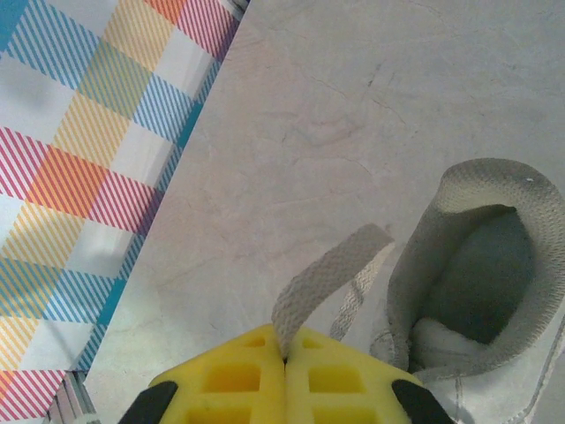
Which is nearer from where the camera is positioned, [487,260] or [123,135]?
[487,260]

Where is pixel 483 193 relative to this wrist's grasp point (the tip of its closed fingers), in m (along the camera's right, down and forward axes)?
(0.085, -0.044, 0.053)

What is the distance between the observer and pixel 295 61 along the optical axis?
44.6 cm

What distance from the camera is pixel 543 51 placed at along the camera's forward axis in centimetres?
25.2

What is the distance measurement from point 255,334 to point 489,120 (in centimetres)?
26.3

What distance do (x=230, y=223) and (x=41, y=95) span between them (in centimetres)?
32.7

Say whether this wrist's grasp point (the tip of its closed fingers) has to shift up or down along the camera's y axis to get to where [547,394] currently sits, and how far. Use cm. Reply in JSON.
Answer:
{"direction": "down", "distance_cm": 6.7}

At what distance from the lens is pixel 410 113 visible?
0.309m

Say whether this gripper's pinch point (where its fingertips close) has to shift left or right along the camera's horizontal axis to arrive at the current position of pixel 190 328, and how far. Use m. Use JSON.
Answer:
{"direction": "left", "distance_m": 0.107}

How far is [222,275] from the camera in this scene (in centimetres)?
40.6

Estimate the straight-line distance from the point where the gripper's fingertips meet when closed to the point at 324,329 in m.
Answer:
0.217

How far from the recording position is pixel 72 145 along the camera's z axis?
0.517m

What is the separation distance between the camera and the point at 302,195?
1.192 ft

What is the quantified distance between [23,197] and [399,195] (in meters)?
0.508

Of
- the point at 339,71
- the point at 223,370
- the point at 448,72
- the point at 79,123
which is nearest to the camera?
the point at 223,370

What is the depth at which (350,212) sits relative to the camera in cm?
31.7

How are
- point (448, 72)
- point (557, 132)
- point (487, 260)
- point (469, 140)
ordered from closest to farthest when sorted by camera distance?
point (487, 260), point (557, 132), point (469, 140), point (448, 72)

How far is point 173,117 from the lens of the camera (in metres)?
0.611

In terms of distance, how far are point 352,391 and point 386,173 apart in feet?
0.849

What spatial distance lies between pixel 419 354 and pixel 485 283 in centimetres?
6.1

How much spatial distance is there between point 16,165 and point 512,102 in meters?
0.583

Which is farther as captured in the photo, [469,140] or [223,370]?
[469,140]

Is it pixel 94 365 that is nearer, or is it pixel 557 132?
pixel 557 132

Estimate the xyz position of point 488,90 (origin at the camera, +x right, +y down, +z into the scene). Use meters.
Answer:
(0.165, -0.096, 0.269)

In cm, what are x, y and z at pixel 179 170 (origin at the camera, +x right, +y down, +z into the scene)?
(-15.7, -6.7, 55.3)

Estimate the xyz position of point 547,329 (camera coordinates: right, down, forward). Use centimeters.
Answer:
(10.4, 4.5, 13.3)

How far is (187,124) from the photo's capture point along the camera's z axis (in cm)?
63.1
